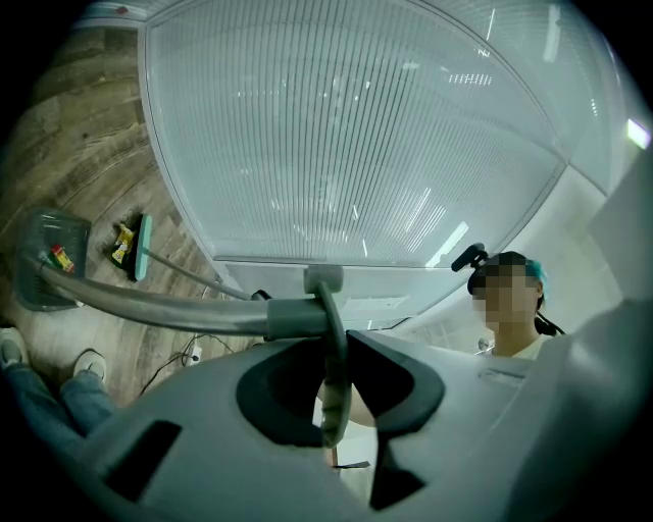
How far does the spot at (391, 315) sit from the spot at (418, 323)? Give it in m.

approximately 1.66 m

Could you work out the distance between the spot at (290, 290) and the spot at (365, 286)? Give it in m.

approximately 0.65 m

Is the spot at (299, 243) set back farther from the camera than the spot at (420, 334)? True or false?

false

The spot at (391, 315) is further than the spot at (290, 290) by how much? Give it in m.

approximately 0.92 m

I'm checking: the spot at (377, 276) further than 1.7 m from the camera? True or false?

false

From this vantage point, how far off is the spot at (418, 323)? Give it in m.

approximately 3.19 m

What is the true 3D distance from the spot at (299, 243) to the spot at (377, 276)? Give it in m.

approximately 0.68 m

